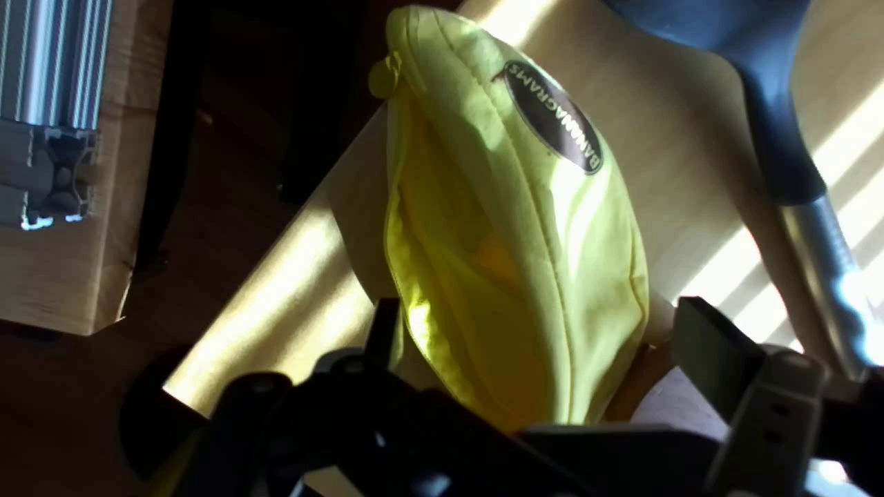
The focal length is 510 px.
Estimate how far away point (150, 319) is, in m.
1.026
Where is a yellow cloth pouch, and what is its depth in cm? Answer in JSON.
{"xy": [514, 242], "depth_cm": 18.6}
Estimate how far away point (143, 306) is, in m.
1.020
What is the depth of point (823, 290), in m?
0.232
